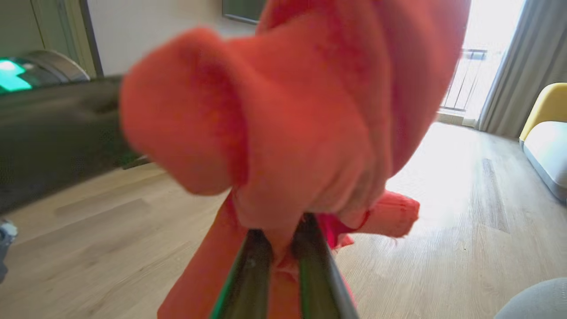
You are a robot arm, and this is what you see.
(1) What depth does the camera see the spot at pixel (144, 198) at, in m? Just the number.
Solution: 1.049
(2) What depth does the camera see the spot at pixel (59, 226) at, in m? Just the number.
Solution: 0.857
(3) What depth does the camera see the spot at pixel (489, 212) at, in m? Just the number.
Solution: 1.079
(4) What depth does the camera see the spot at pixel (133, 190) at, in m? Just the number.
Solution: 1.112
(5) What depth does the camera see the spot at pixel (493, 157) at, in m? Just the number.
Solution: 1.810
